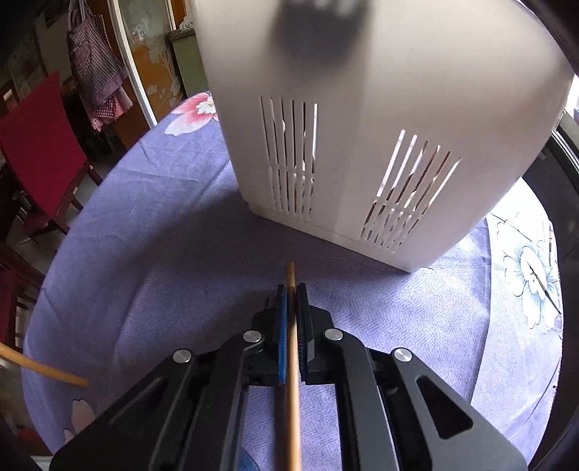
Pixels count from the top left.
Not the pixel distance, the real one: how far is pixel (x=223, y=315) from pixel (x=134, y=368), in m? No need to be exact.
Just about 0.08 meters.
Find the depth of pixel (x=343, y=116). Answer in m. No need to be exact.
0.07 meters.
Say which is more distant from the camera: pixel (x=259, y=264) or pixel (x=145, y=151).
Pixel (x=145, y=151) sits farther back.
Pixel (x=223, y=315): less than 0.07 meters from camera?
No.
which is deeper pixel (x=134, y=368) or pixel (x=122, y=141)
Pixel (x=122, y=141) is the more distant one.
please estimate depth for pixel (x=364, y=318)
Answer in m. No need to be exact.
Close to 0.12 meters.
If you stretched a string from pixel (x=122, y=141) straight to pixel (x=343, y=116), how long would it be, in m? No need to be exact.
It's about 1.55 meters.
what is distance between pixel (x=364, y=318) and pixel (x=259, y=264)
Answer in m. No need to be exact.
It's about 0.08 meters.
